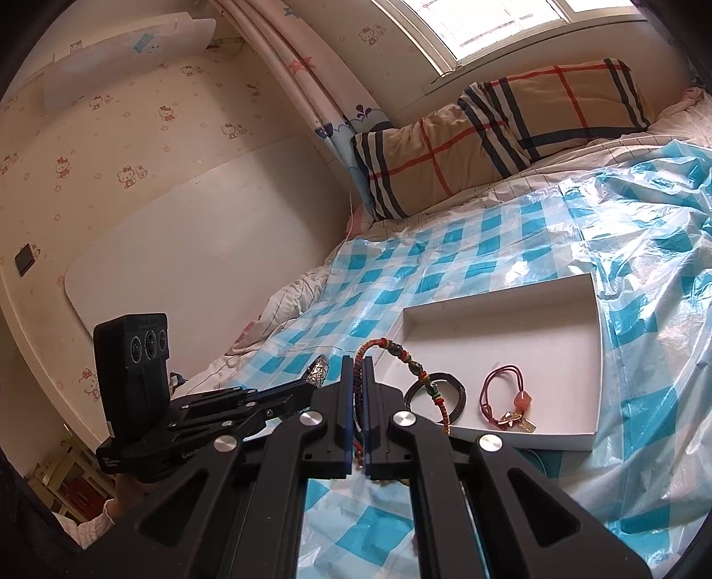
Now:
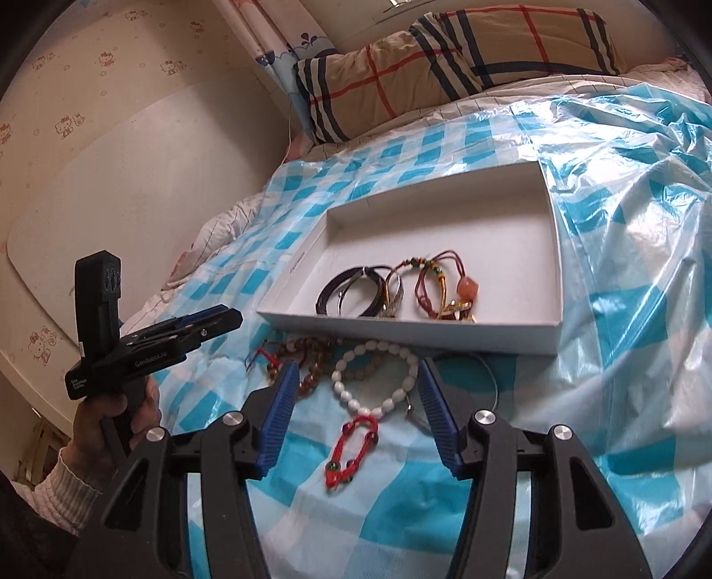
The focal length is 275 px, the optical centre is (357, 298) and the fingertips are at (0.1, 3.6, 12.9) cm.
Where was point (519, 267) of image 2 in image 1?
[568, 377]
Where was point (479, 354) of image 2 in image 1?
[534, 450]
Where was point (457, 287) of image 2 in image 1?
[514, 400]
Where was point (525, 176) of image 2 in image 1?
[579, 287]
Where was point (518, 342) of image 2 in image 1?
[564, 444]
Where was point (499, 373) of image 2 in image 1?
[548, 464]
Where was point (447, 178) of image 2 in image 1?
[513, 290]
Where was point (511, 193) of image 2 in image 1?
[566, 301]
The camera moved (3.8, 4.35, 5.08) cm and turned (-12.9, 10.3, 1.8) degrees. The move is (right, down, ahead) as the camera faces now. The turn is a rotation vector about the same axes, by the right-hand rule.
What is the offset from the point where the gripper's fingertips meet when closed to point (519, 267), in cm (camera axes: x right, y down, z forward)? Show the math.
Same point in image 1: (568, 377)
Lens distortion: too large to triangulate
Estimated depth: about 18.5 cm
Right of the camera: about 12.5 cm
Down from the camera: about -2.4 cm
From the fingertips = (right, down, depth) - fingertips = (12.5, -2.4, 18.5) - (0.1, 3.6, 12.9) = (12.4, -6.0, 5.6) cm
If I closed now, would that point be between the fingertips? no
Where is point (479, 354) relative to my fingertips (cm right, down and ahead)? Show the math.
Same point in image 1: (534, 450)
Lens distortion: too large to triangulate
Estimated depth: about 16.4 cm
Right of the camera: about 8.0 cm
Down from the camera: about 3.6 cm
From the fingertips = (right, down, depth) - fingertips = (8.0, 3.6, 16.4) - (0.1, 3.6, 12.9) = (7.9, 0.0, 3.5) cm
If I closed now, would that point be between the fingertips? no
